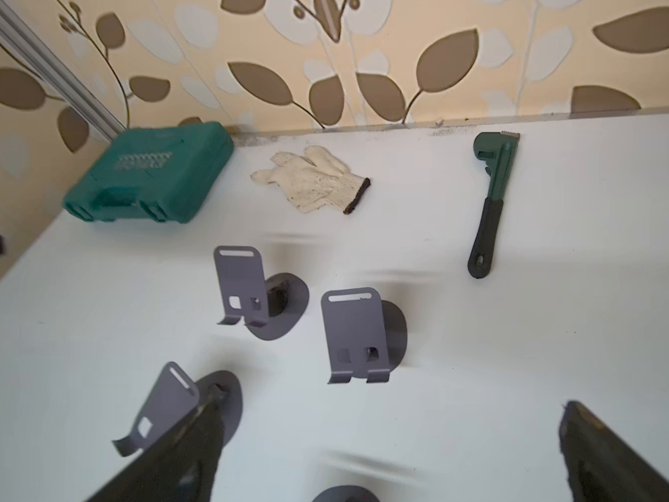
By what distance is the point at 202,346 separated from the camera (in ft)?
1.50

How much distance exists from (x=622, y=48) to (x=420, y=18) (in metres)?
0.28

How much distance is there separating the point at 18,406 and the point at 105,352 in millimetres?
121

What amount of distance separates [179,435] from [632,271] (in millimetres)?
411

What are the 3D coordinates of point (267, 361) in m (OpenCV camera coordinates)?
(-0.073, 0.119, 0.410)

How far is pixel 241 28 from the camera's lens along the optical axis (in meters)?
0.55

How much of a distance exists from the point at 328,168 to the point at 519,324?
363 mm

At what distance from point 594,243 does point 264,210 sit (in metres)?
0.46

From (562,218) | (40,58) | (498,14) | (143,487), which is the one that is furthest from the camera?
(40,58)

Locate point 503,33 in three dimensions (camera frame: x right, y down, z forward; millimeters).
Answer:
(240, -289, 426)

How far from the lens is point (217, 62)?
616mm

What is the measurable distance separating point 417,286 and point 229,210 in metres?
0.35

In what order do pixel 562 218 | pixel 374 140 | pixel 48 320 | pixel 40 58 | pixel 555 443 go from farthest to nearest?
1. pixel 40 58
2. pixel 48 320
3. pixel 374 140
4. pixel 562 218
5. pixel 555 443

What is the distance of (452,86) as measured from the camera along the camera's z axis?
1.664 ft

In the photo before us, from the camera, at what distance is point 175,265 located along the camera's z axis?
56.2 cm

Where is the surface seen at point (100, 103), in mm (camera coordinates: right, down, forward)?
(-492, -299, 796)

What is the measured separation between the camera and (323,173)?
0.54 m

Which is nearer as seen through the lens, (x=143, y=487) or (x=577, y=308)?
(x=143, y=487)

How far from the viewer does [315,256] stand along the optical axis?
468 mm

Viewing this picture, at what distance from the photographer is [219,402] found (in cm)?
40.1

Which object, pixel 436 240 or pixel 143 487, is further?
pixel 436 240

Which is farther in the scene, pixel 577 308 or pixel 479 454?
pixel 577 308

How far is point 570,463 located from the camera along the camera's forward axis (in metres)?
0.08
